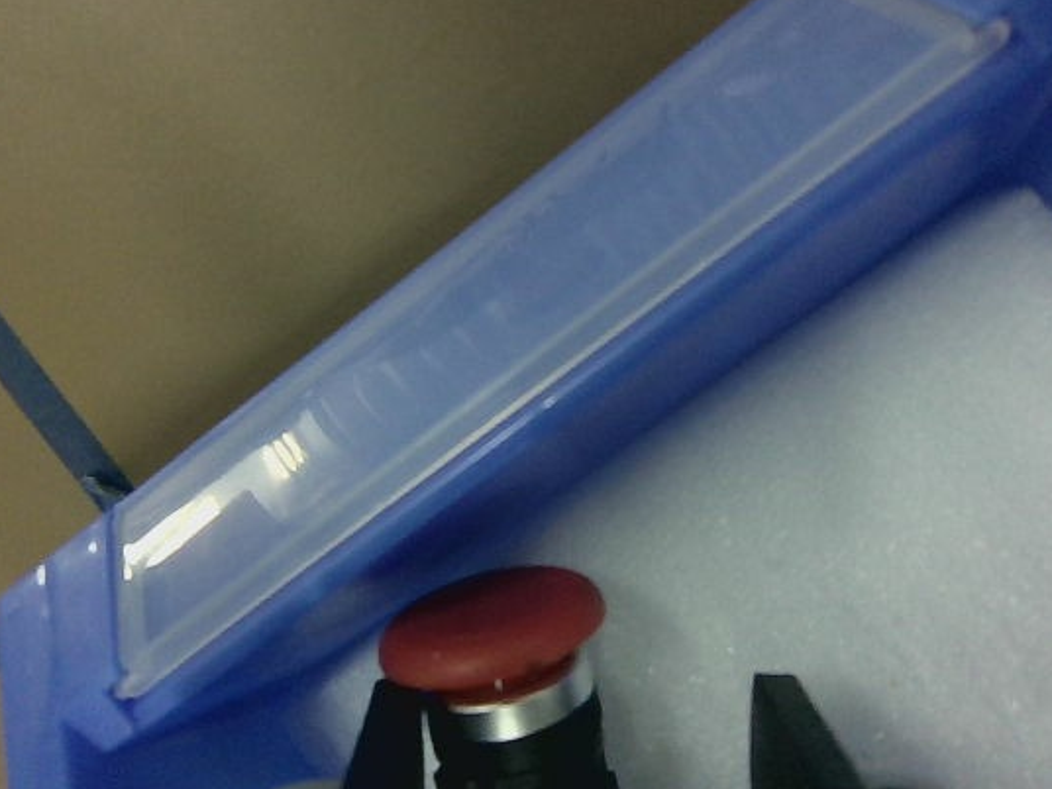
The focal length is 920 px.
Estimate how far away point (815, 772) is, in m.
0.12
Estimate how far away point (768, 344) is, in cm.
17.7
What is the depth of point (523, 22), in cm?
18.6
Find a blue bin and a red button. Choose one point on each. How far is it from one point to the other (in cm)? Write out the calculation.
Blue bin: pixel (927, 67), depth ≈ 12.7 cm
Red button: pixel (495, 632), depth ≈ 14.5 cm
Difference in the image plane ≈ 10.3 cm
Depth difference = 14.5 - 12.7 = 1.8 cm
Straight-line distance = sqrt(difference in the image plane^2 + depth difference^2) = sqrt(10.3^2 + 1.8^2) = 10.5 cm
